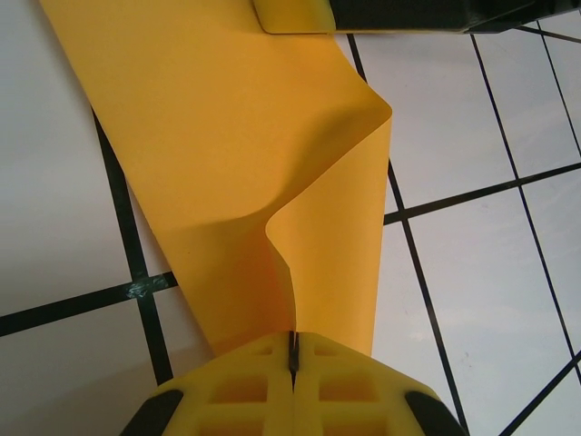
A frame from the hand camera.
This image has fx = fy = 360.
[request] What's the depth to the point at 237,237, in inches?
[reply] 4.0 inches
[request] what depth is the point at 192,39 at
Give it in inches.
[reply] 4.2 inches
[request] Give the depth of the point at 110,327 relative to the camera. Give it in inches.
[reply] 3.3 inches
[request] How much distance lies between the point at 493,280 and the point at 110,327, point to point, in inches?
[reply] 6.3 inches
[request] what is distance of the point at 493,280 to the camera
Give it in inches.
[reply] 6.5 inches
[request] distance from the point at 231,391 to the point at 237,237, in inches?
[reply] 1.7 inches
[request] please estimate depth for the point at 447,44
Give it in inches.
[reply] 7.3 inches
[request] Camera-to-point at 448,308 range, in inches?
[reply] 5.8 inches
